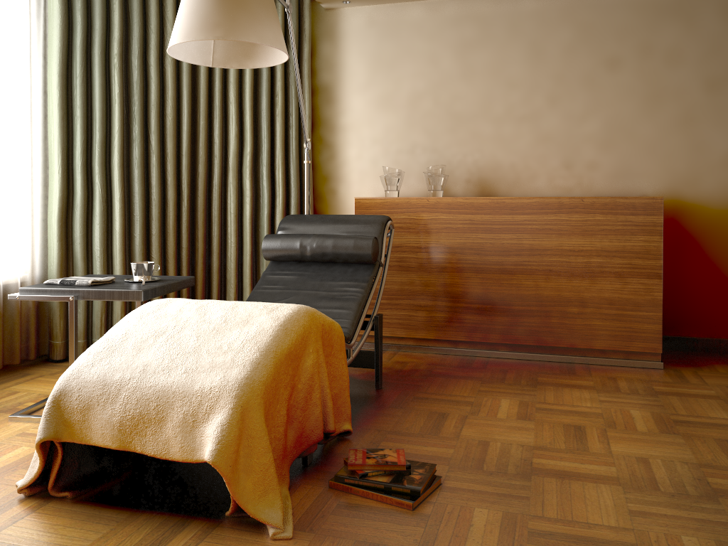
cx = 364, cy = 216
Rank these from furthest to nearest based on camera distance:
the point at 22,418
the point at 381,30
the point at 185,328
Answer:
the point at 381,30
the point at 22,418
the point at 185,328

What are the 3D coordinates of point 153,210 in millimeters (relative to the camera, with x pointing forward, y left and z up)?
(3556, 1190, 32)

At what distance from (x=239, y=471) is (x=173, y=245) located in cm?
222

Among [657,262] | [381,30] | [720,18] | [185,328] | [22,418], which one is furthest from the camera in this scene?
[381,30]

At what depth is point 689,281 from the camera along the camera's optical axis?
3613 mm

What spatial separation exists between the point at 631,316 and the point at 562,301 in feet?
1.15

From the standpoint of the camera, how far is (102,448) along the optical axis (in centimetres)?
193

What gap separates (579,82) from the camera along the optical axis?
377 cm

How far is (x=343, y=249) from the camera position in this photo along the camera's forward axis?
2928 millimetres

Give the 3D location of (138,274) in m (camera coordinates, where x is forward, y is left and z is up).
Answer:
(2.64, 0.95, -0.25)

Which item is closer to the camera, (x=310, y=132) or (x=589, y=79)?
(x=589, y=79)

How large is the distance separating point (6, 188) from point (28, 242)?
302 mm

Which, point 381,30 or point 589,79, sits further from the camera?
point 381,30

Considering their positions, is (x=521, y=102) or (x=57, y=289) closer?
(x=57, y=289)

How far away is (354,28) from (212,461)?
3221 mm

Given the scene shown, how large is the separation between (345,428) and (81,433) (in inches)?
35.5

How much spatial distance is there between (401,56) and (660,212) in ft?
6.04

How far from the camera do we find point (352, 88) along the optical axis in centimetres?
417

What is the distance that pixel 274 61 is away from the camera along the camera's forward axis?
254 centimetres

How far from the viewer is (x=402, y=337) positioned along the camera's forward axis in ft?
12.0

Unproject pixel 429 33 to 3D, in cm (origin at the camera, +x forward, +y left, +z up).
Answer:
(402, -42, 117)

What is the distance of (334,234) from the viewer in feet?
9.83

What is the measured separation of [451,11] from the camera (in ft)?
13.1
